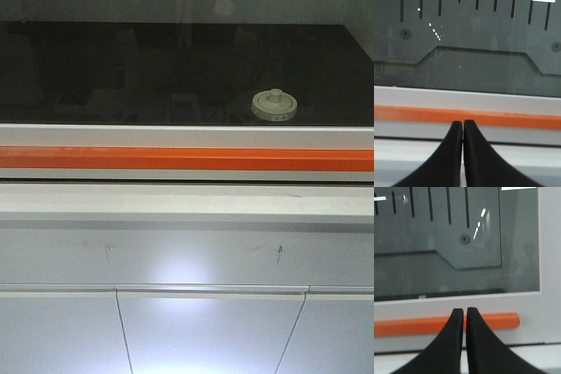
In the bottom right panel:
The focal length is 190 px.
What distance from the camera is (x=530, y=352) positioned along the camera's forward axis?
1.287 ft

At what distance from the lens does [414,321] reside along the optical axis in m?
0.400

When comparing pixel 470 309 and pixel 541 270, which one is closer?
pixel 470 309

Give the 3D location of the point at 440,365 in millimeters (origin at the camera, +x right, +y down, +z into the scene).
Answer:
(-8, 27, 62)

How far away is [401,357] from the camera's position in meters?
0.400

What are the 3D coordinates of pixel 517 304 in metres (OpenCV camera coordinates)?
(0.105, 0.049, 0.406)

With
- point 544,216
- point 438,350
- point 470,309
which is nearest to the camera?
point 438,350

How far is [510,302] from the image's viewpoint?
15.99 inches

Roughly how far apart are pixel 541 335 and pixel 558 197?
282mm

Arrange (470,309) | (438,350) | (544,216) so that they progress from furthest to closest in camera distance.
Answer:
(544,216), (470,309), (438,350)

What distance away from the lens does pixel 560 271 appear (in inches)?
15.48

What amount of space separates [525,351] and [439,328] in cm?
17.9

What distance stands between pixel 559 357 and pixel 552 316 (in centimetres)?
7.8

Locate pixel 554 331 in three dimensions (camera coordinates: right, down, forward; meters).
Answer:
(0.183, 0.106, 0.411)

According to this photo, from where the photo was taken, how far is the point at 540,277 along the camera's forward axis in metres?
0.402

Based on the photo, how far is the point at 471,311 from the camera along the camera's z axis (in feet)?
0.351

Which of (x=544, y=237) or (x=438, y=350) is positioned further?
(x=544, y=237)

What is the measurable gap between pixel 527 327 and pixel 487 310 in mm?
91

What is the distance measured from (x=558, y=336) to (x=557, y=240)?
0.650 ft

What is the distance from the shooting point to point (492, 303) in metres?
0.408

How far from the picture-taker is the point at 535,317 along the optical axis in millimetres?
409

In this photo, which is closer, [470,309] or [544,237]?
[470,309]

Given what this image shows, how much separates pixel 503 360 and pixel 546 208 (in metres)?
0.376
